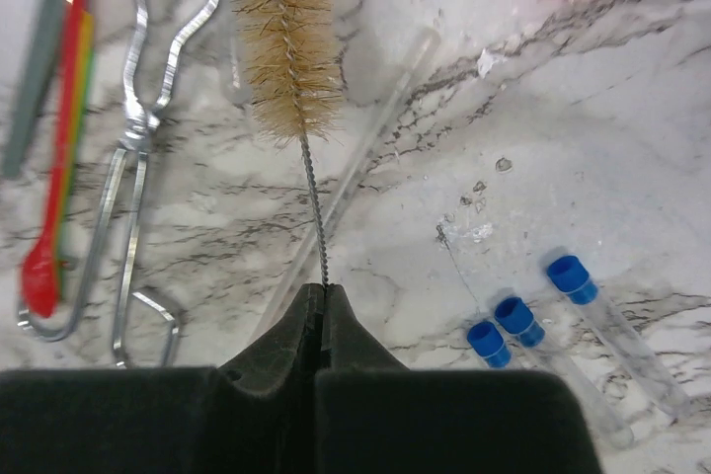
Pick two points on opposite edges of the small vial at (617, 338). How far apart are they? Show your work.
True size ≈ 1.3 cm
Endpoints: (607, 347), (632, 326)
Apparent size = √((632 - 607)² + (347 - 326)²) = 33 px
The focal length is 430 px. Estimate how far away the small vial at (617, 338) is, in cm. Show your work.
Depth = focal length × true size / apparent size = 430 × 1.3 / 33 = 16.9 cm
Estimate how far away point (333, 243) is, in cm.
17.8
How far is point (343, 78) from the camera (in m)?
0.159
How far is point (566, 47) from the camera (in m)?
0.148
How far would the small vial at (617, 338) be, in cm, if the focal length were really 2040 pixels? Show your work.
Depth = focal length × true size / apparent size = 2040 × 1.3 / 33 = 80.4 cm
